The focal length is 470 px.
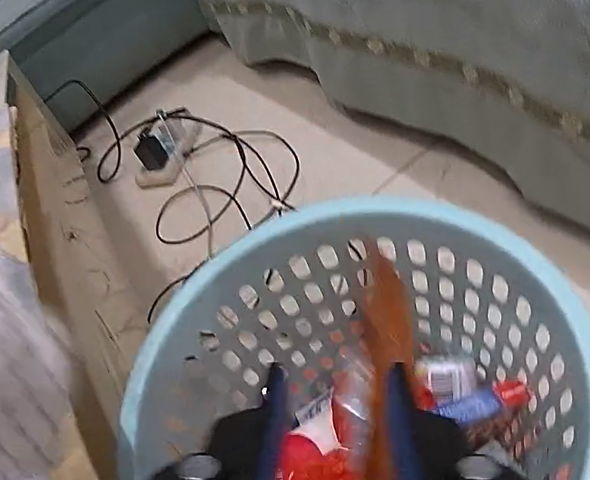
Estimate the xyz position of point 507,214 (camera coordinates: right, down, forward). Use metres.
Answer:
(0.307, -0.040, 0.626)

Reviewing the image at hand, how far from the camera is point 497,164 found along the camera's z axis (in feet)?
2.04

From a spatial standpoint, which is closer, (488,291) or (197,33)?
(488,291)

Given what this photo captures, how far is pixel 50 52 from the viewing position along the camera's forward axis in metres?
1.01

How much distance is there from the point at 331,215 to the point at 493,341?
5.68 inches

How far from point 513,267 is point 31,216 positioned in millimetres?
382

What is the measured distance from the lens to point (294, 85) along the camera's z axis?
1.00 metres

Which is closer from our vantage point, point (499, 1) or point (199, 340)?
point (199, 340)

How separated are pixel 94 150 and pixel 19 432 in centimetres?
110.7

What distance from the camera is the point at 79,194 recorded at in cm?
83.4

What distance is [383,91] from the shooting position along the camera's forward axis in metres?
0.72

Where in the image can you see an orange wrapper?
(386,322)

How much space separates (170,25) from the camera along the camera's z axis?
118.7cm

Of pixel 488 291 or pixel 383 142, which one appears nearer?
pixel 488 291

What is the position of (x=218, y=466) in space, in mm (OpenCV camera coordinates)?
(-15, 42, 79)

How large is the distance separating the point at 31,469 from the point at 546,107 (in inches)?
22.23

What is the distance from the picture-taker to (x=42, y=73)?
1029mm

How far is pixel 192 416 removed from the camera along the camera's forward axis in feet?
0.95
